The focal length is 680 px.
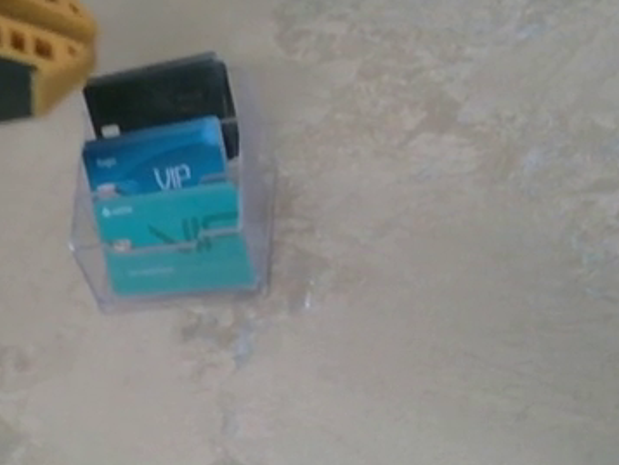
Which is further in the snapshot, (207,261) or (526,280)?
(207,261)

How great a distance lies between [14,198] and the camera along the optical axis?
473 mm

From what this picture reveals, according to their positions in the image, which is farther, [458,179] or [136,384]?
[458,179]

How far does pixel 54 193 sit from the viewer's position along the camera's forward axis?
1.530 feet

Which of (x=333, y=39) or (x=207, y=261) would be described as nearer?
(x=207, y=261)

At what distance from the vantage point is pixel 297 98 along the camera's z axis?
0.46m

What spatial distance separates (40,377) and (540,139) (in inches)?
12.38

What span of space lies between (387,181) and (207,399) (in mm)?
160

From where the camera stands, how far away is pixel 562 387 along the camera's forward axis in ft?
1.05

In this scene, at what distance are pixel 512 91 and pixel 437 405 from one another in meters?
0.20

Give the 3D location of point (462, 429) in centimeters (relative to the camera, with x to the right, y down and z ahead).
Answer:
(6.8, 9.0, 31.8)

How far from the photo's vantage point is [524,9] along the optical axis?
451mm

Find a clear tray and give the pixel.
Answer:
(179, 295)

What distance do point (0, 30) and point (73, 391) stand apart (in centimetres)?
20.1

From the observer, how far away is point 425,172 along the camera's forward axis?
0.40 m

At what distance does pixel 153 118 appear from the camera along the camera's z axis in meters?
0.40

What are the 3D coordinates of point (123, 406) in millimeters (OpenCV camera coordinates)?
(-102, 96, 362)

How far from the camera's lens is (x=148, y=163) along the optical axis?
0.39m
